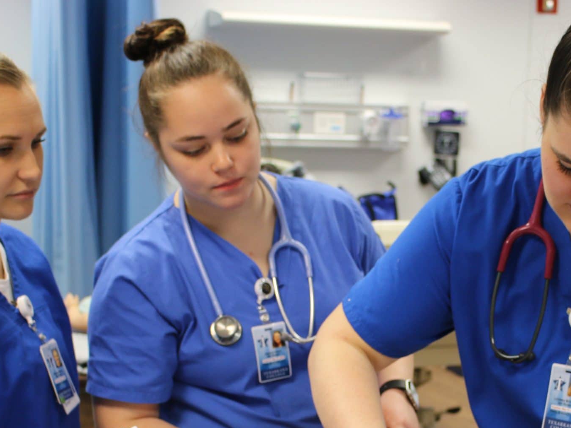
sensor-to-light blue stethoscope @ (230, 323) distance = 1.90 m.
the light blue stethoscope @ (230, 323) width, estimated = 0.15 m.
